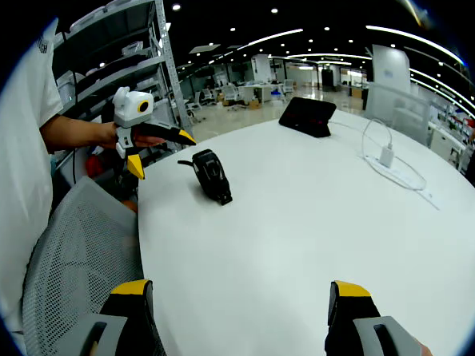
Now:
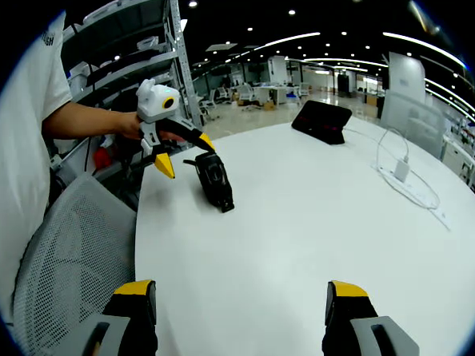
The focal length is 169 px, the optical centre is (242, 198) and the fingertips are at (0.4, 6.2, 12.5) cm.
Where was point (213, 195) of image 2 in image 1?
[211, 190]
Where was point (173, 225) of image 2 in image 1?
[174, 223]
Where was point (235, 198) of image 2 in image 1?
[232, 192]
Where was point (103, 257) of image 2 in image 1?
[109, 259]
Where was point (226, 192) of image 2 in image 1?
[224, 187]
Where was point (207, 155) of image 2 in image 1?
[203, 153]
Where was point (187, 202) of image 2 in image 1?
[186, 199]
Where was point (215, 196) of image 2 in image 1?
[213, 191]
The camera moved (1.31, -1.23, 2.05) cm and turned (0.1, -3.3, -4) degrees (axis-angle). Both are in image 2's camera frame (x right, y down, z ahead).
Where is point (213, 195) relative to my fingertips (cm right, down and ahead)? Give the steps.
Match in image 1: (211, 190)
Lens distortion: small
With the camera's turn undone = (211, 190) rotated by (-0.1, 3.3, 4) degrees = (222, 189)
Shift in x = 222 - 213 = 9 px, too small to triangulate
Depth by eye ≈ 29.9 cm
Right of the camera = (x - centre x) · depth / focal length = (213 - 242) · 29.9 / 169 = -5.1 cm
Down from the camera = (y - centre y) · depth / focal length = (195 - 198) · 29.9 / 169 = -0.5 cm
Offset = (right, down, depth) - fingertips = (-5.1, -0.5, 29.9) - (0.4, 6.2, 12.5) = (-5.5, -6.7, 17.4) cm
Between the fingers? no
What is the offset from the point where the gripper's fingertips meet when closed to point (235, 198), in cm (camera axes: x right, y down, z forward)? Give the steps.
Match in image 1: (232, 192)
Lens distortion: small
With the camera's turn undone = (232, 192) rotated by (-0.1, 3.3, 4) degrees = (242, 192)
Shift in x = 242 - 235 = 7 px, too small to triangulate
Depth by eye ≈ 31.7 cm
Right of the camera = (x - centre x) · depth / focal length = (235 - 242) · 31.7 / 169 = -1.3 cm
Down from the camera = (y - centre y) · depth / focal length = (198 - 198) · 31.7 / 169 = 0.0 cm
Offset = (right, down, depth) - fingertips = (-1.3, 0.0, 31.7) - (0.4, 6.2, 12.5) = (-1.7, -6.2, 19.2) cm
Between the fingers? no
